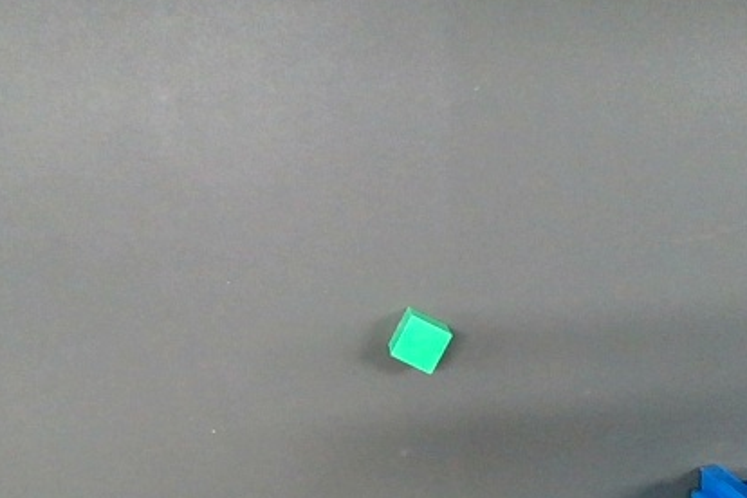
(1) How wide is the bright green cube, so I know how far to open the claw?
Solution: ~0.040 meters
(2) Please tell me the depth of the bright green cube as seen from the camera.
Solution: ~0.524 meters
